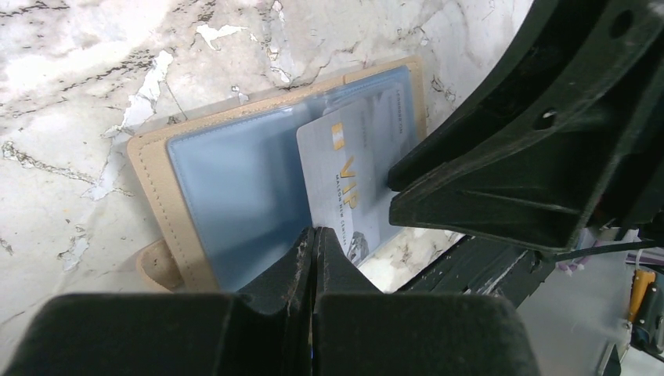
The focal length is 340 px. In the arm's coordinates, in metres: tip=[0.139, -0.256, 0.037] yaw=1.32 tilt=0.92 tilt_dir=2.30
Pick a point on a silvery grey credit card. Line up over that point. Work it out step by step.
Silvery grey credit card: pixel (358, 140)
Spot straight below the gripper: (293, 225)
Gap right in the picture ~ 0.035 m
Gap up in the picture ~ 0.040 m
Picture right, in the arm's axes = (cos(yaw), sin(yaw)) = (cos(1.32), sin(1.32)) = (0.248, 0.969)
Picture up, in the arm's axes = (-sin(yaw), cos(yaw)) = (-0.969, 0.248)
Move = gap right * picture right + gap up * picture up = 0.035 * (0.248, 0.969) + 0.040 * (-0.969, 0.248) = (-0.030, 0.044) m
Goal = tip + move = (0.139, -0.256) + (-0.030, 0.044) = (0.109, -0.212) m
Length of the move = sqrt((-0.030)**2 + 0.044**2) = 0.053 m
Lined up already (within 0.02 m)? 0.053 >= 0.02, so no
